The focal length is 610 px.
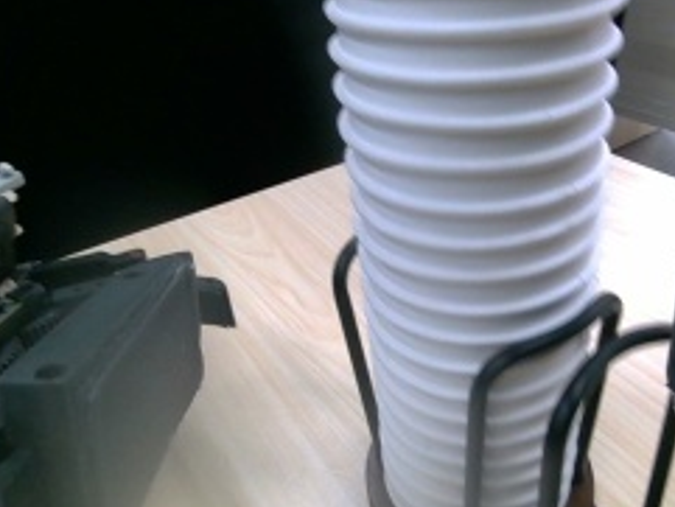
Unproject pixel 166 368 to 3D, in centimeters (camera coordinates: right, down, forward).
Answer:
(-2.4, 1.6, 8.7)

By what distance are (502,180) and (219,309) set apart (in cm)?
16.3

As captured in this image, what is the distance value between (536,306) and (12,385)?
15.6 cm

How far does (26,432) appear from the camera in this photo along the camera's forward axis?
0.219 feet

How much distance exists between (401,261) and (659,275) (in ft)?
0.987

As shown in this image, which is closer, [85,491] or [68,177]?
[85,491]

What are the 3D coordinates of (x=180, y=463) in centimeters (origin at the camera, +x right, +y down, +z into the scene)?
(-8.3, 11.3, 33.3)

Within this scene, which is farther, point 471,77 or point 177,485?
point 177,485

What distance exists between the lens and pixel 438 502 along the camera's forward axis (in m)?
0.248

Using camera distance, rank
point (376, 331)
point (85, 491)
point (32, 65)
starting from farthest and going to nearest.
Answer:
point (32, 65) > point (376, 331) > point (85, 491)

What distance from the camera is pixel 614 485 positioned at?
285 mm

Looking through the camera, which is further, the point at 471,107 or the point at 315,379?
the point at 315,379

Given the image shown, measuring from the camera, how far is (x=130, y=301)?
85 mm

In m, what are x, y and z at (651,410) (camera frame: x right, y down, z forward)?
(0.171, 0.085, 0.320)

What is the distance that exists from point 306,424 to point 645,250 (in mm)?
281

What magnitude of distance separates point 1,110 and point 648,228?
98.9 centimetres

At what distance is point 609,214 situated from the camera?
483 millimetres

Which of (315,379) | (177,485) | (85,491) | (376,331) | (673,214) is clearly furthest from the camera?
(673,214)

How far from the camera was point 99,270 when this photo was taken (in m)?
0.306

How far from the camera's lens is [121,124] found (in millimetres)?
1083

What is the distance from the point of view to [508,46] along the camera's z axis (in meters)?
0.146

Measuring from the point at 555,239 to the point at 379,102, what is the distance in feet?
0.221

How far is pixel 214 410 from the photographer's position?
362 mm
